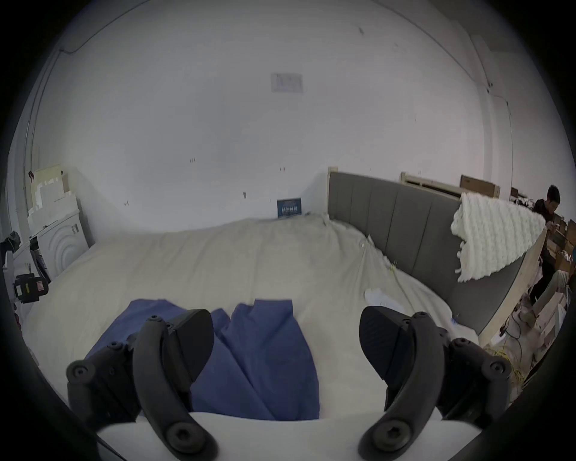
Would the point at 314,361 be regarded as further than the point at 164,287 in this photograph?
No

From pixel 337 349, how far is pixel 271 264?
0.389 metres

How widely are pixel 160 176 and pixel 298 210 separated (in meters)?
1.045

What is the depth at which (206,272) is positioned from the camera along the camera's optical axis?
0.594 m

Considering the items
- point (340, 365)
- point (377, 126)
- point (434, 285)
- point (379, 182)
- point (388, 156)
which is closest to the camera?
point (340, 365)

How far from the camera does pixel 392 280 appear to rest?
48.9cm

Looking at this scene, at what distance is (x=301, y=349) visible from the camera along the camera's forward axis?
318 mm

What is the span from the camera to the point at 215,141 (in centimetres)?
95.0

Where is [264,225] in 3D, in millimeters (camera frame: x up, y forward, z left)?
(33, 1033, 145)

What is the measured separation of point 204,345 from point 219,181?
1.136 metres

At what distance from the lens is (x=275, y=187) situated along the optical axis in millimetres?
1161

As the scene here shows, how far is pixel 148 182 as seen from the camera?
0.920 m

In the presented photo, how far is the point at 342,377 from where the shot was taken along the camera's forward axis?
25.5 cm

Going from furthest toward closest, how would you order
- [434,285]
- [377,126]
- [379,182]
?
[377,126], [379,182], [434,285]

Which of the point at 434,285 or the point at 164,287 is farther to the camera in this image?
the point at 164,287

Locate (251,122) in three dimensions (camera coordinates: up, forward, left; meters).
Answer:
(0.715, 0.956, 0.242)

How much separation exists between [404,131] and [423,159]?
414 mm

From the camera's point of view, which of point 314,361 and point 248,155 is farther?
point 248,155

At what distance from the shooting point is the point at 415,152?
1287 mm

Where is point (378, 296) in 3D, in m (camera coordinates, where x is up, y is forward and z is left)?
(-0.186, 0.415, -0.254)

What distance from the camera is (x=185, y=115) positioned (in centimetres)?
82.6

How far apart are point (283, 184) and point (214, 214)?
0.532 meters

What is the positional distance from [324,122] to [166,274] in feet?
4.312
